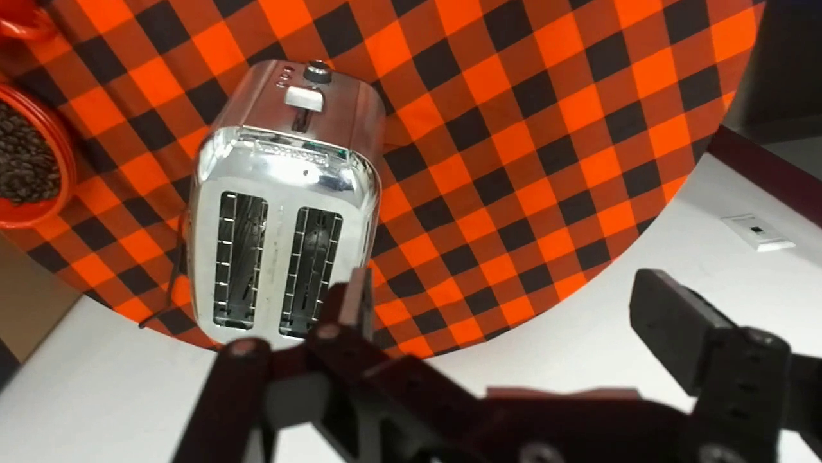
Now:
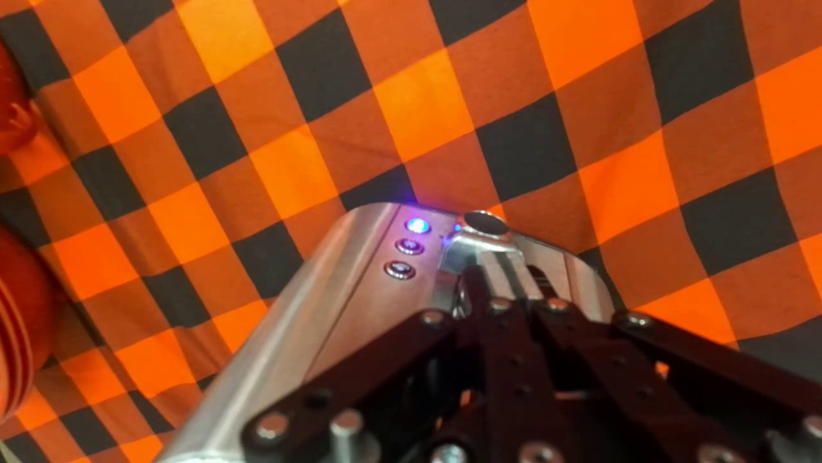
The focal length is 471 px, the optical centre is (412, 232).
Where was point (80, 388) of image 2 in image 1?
[87, 204]
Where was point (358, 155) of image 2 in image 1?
[254, 35]
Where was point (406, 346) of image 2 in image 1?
on the gripper
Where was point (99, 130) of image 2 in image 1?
[89, 25]
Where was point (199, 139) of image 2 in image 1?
[158, 29]
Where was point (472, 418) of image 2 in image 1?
on the gripper
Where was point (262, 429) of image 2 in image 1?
on the gripper
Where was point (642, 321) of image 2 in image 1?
on the gripper
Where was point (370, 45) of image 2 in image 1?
out of view
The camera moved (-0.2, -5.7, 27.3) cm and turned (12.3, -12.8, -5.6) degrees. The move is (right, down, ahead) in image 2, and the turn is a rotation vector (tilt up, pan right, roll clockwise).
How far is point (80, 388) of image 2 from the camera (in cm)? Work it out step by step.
Match in image 1: (87, 204)
Lens distortion: small
With the camera's turn undone = (87, 204) rotated by (-12.3, 12.8, 5.6) degrees = (222, 280)
Shift in x = 222 - 80 = 142 px
Pixels from centre = 222 - 412 = -190 px
Depth = (focal length · move right - pixels from centre · move ahead) / shift = (471 · (-0.2) - (-190) · 27.3) / 142 = (-94.2 - (-5187)) / 142 = 5092.8 / 142 = 35.9 cm
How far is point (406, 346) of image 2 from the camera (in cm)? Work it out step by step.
Match in image 1: it moves with the camera, so can't triangulate
Depth ≈ 10.9 cm
